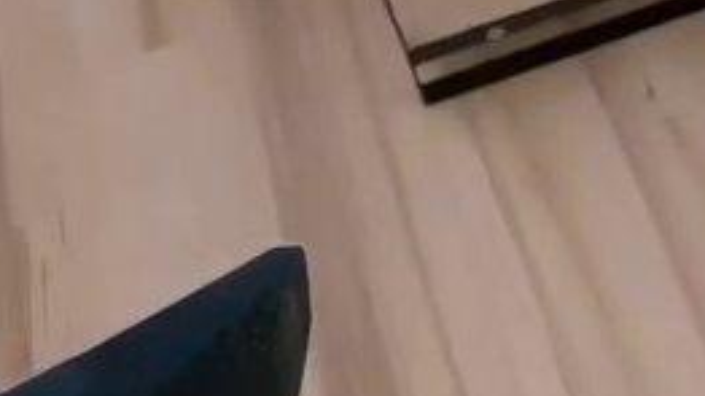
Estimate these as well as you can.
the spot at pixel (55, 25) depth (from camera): 17.4 inches
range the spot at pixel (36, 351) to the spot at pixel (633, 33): 11.1 inches
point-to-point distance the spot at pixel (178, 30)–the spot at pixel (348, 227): 5.2 inches
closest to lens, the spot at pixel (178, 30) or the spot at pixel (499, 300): The spot at pixel (499, 300)
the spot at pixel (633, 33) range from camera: 14.7 inches
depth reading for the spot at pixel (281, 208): 15.0 inches
